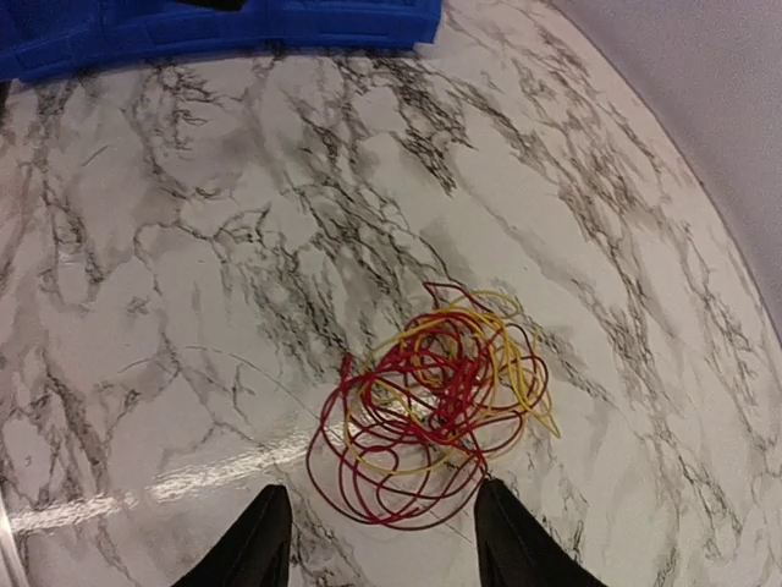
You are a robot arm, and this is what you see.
If the bare marble located at x=224, y=225 switched sides relative to the gripper, would it end up on the camera's right? yes
Someone sharing the camera's viewpoint is told to glance toward the blue bin located at x=120, y=36. With 12 o'clock straight ahead, should they glance nearer 9 o'clock or 3 o'clock? 9 o'clock
